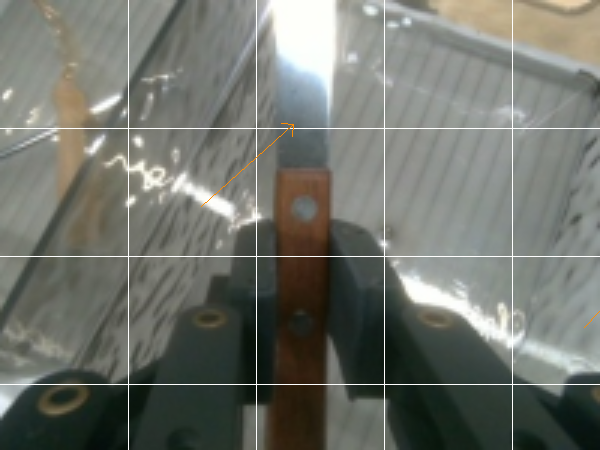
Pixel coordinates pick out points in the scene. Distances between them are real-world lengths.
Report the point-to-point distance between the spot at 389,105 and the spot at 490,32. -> approximately 2.8 inches
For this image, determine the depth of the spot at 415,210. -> approximately 8.3 inches
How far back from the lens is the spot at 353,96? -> approximately 8.8 inches
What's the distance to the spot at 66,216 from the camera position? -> approximately 5.1 inches
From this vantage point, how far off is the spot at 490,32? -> approximately 9.2 inches
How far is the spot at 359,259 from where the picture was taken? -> approximately 3.1 inches
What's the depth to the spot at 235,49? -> approximately 8.5 inches
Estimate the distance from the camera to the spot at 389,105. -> approximately 8.8 inches
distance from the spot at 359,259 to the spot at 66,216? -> approximately 4.1 inches
